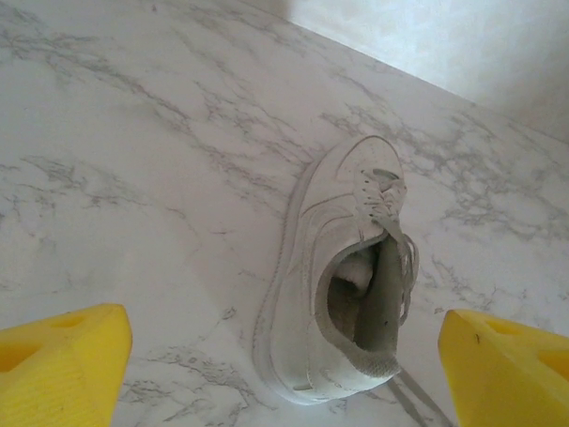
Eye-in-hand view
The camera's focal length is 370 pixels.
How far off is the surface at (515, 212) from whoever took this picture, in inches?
~20.9 in.
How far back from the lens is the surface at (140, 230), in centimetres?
~29.7 cm.
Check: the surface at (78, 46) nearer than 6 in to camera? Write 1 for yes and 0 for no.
0
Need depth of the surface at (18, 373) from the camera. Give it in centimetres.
~6.1 cm.
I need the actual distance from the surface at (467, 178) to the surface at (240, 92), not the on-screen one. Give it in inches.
~13.3 in.
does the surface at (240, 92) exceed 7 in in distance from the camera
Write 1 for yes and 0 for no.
1
